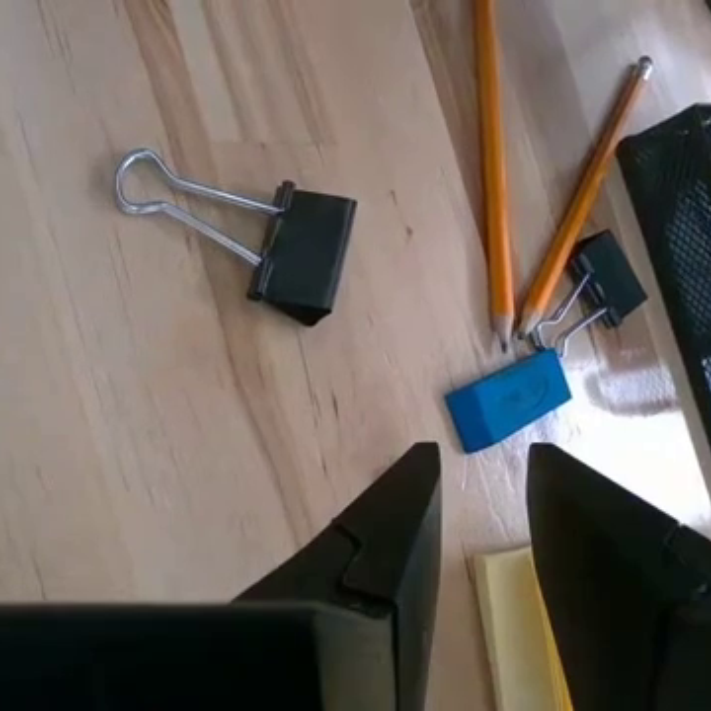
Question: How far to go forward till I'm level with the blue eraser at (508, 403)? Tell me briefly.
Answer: 8.7 centimetres ahead.

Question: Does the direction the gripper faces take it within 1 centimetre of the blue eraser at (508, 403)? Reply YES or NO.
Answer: NO

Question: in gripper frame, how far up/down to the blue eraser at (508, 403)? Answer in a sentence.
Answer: Go 2.8 centimetres down.

